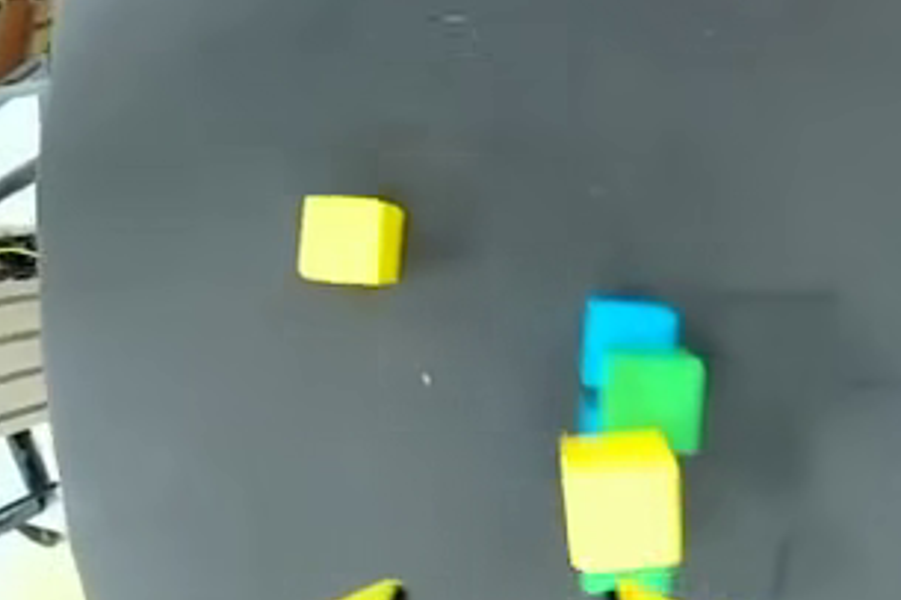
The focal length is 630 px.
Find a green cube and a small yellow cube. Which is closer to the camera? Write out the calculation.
Green cube: pixel (648, 385), depth ≈ 19.1 cm
Small yellow cube: pixel (615, 474), depth ≈ 16.4 cm
Comparison: 16.4 < 19.1
Closer: small yellow cube
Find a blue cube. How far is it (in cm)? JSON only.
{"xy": [621, 323], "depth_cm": 21.7}
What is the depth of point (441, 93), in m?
0.238
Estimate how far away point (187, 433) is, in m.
0.268
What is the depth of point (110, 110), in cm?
24.7
